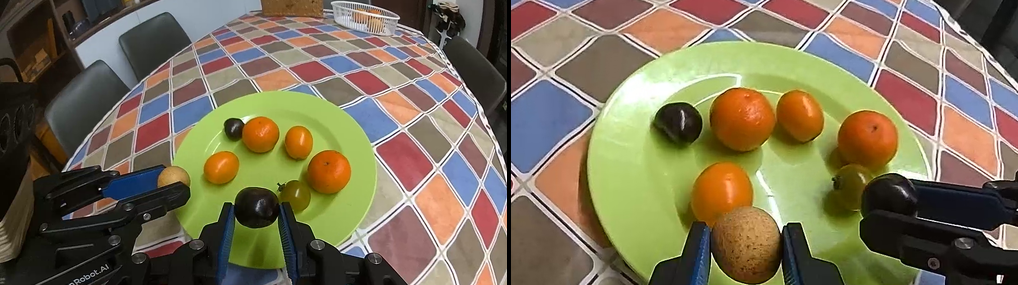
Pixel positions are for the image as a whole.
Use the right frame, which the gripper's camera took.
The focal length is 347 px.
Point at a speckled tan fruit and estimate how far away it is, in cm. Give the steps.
Location: (748, 243)
Endpoints: (744, 206), (749, 284)
Size in the image = √((749 − 744)² + (284 − 206)²) = 78 px
Actual size ≈ 2.7 cm
Distance = focal length × actual size ÷ size in the image = 347 × 2.7 ÷ 78 = 12.0 cm
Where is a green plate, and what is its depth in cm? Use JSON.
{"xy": [636, 124], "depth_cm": 20.5}
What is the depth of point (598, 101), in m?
0.234
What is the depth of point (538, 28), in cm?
28.7
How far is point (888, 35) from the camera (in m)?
0.393
